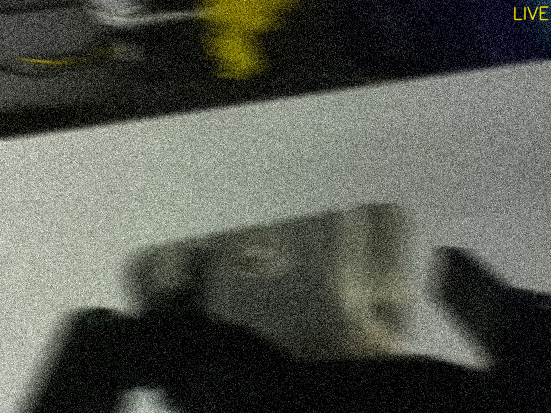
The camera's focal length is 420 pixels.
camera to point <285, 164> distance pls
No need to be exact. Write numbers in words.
Five hundred sixteen millimetres
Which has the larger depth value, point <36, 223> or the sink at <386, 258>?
The sink at <386, 258>
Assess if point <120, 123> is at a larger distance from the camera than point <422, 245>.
Nope
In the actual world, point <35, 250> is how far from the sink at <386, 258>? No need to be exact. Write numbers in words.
Five hundred five millimetres
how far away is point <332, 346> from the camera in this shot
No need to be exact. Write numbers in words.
Seven hundred fifty-one millimetres
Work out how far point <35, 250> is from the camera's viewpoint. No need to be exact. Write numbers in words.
Four hundred sixty-four millimetres
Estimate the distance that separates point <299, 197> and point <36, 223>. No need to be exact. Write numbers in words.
Three hundred eleven millimetres
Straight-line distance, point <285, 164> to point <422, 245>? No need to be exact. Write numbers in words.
Two hundred forty-two millimetres
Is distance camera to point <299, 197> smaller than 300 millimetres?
Nope
